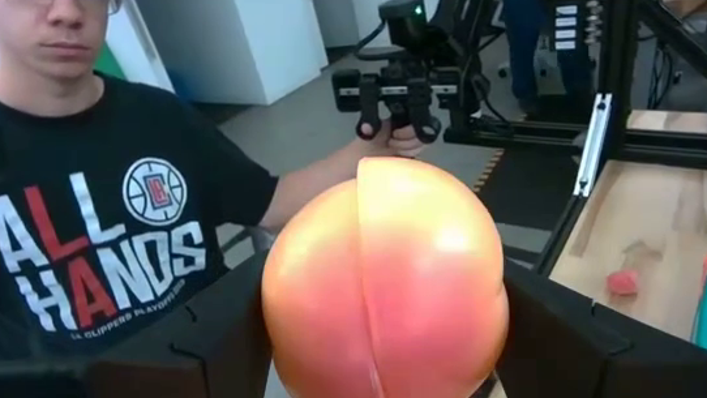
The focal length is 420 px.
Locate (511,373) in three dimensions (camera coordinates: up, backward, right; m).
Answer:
(-0.036, -0.088, 0.033)

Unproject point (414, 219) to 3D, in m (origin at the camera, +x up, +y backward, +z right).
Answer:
(-0.004, -0.079, 0.011)

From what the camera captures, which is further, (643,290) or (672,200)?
(672,200)

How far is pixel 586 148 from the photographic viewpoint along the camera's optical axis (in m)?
0.613

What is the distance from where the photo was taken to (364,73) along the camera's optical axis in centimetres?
62.4

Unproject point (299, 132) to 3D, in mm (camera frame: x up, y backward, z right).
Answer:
(514, -3276, -418)

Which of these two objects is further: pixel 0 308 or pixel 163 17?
pixel 163 17

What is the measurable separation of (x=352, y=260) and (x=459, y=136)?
77.8 cm

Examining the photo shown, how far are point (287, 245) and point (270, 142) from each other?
323.0cm

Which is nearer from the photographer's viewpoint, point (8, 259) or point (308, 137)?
point (8, 259)

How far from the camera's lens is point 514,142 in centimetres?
75.6

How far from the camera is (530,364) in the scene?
81 millimetres

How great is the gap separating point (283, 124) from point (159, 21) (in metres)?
1.498

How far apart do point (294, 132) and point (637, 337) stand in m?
3.320

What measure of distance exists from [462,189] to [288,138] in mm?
3207

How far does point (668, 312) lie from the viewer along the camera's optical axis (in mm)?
418

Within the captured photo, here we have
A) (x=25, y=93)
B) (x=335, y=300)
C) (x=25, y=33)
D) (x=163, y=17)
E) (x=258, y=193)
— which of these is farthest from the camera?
(x=163, y=17)

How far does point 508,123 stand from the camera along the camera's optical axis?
30.94 inches

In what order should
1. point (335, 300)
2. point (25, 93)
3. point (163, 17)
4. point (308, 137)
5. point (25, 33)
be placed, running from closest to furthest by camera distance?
point (335, 300) < point (25, 33) < point (25, 93) < point (308, 137) < point (163, 17)

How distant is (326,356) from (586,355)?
4.2 centimetres

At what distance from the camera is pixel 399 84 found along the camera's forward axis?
1.983 ft

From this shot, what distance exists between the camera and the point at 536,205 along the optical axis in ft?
2.129

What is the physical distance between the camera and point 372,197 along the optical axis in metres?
0.083
